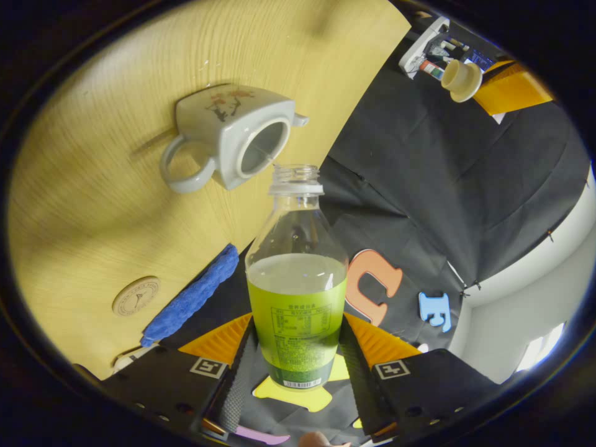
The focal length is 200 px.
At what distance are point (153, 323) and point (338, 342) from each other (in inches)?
21.04

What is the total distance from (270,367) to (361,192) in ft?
2.842

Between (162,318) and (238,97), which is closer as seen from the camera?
(238,97)

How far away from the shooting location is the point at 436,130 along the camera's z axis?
0.687m

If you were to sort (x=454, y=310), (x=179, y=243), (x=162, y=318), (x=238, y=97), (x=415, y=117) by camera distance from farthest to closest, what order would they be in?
1. (x=454, y=310)
2. (x=415, y=117)
3. (x=162, y=318)
4. (x=179, y=243)
5. (x=238, y=97)

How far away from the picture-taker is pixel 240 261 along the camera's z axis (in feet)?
1.898

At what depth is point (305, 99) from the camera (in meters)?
0.225

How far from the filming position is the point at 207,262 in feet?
1.501

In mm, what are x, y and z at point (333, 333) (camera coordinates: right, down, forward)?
(21, 75, 101)

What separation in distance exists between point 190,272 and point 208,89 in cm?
43.0

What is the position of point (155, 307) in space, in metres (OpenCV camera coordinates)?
(-0.336, 0.220, 0.339)

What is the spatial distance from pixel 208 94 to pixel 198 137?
0.039 m

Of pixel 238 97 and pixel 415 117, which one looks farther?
pixel 415 117

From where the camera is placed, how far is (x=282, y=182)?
4.11 inches

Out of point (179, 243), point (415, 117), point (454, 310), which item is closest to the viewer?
point (179, 243)

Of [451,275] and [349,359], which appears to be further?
[451,275]

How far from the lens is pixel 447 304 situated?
84.1 cm

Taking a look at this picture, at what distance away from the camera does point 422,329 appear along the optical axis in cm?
70.2

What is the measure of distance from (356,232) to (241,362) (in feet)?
2.438

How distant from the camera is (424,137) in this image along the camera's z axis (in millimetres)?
693

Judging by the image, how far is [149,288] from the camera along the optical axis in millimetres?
256

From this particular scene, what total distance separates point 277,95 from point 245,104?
0.027 meters

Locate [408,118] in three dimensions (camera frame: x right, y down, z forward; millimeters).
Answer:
(503, -550, 694)
